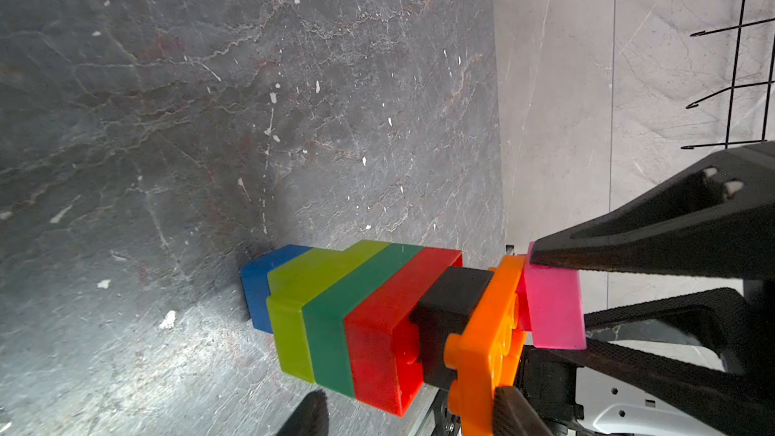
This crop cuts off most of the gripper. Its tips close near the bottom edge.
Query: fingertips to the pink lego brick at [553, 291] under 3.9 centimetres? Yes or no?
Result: no
